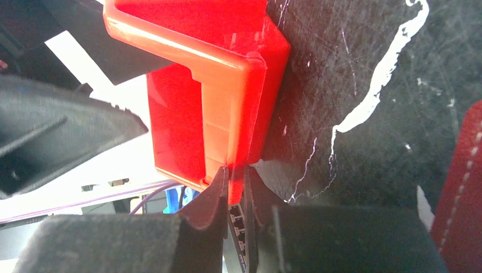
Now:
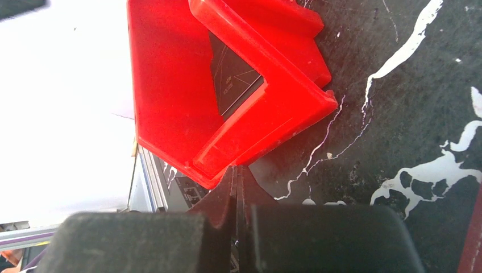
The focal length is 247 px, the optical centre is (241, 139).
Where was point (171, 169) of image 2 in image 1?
hidden
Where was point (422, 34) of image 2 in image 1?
[377, 96]
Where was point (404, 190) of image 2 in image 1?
hidden
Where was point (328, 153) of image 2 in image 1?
[307, 191]
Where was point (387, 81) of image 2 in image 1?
[348, 139]
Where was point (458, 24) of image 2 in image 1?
[410, 99]
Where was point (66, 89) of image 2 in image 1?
hidden
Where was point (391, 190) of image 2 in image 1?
hidden
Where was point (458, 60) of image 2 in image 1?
[408, 146]
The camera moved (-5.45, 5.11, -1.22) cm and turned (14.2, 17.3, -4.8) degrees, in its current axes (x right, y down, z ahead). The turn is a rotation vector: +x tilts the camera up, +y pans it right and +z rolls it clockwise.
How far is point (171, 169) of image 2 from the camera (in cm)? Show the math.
Same point in image 1: hidden, so can't triangulate
Estimated depth ~ 35.5 cm
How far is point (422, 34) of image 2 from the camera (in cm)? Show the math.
Same point in image 1: (377, 96)
Lens distortion: small
With the camera's turn undone = (377, 96) rotated by (-14.2, -17.3, 4.8) degrees = (291, 167)
Parallax in y = 167 - 34 = 133 px
Pixels from centre = 167 - 139 = 28 px
Depth = (focal length * move down - pixels from centre * move ahead) / parallax = (247 * 5.11 - 28 * (-1.22)) / 133 = (1262.17 - (-34.16)) / 133 = 1296.33 / 133 = 9.7 cm
